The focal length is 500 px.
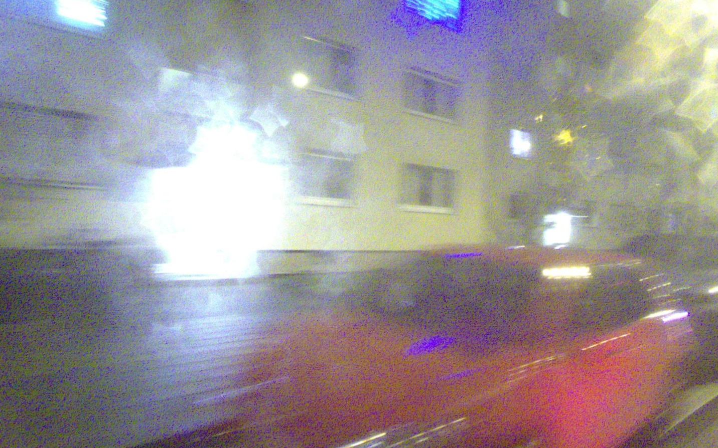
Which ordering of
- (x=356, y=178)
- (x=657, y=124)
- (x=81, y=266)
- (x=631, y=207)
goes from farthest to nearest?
(x=657, y=124) > (x=631, y=207) > (x=356, y=178) > (x=81, y=266)

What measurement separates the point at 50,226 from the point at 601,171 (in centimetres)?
2660

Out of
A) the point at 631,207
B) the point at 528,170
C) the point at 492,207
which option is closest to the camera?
the point at 492,207

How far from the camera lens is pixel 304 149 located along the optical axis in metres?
12.6

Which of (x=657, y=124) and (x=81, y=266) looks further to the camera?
(x=657, y=124)

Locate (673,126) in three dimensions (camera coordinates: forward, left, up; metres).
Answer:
(33.48, -20.08, 6.02)

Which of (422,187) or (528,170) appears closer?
(422,187)

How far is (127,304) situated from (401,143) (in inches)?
360

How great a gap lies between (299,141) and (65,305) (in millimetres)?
6686

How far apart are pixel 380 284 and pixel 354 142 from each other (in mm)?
10128

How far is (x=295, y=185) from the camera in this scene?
12366 millimetres

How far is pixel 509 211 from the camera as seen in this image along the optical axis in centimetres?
2238

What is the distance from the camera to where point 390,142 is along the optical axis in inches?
565

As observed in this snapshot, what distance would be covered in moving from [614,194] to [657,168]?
20.3 ft

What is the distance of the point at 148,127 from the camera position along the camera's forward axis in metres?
10.1

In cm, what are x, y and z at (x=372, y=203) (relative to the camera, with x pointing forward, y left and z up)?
(1399, -37, 56)

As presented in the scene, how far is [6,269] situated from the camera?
6.04 meters

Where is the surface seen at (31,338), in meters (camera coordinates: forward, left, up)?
(5.74, 3.95, -1.33)

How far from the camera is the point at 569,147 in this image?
26039 millimetres

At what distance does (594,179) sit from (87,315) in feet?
85.7

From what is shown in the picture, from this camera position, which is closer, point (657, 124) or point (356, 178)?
point (356, 178)

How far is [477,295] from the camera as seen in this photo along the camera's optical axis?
4029mm

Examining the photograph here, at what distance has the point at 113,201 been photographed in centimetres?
965
